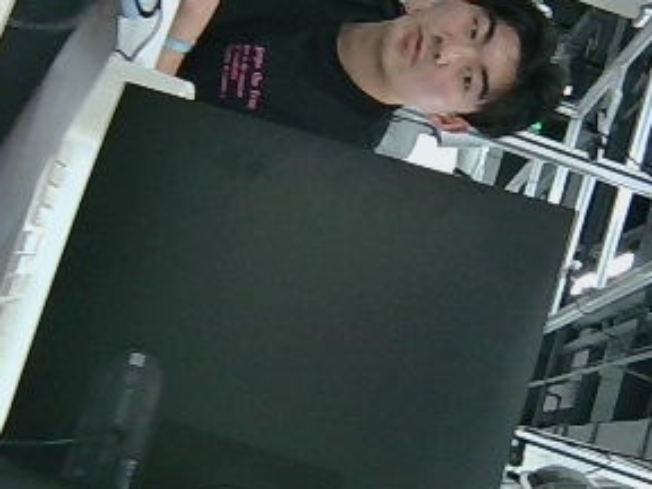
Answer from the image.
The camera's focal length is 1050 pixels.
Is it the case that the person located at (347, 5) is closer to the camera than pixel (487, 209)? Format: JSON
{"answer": false}

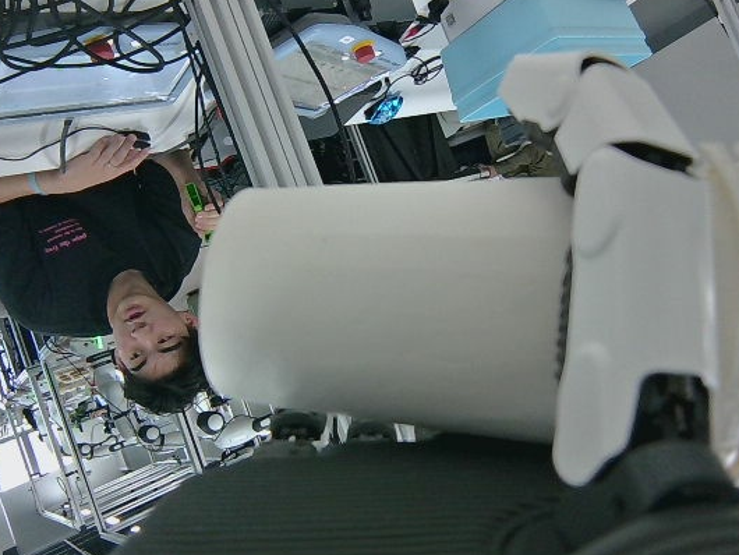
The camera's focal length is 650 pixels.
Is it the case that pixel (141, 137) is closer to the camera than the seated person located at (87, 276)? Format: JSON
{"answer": true}

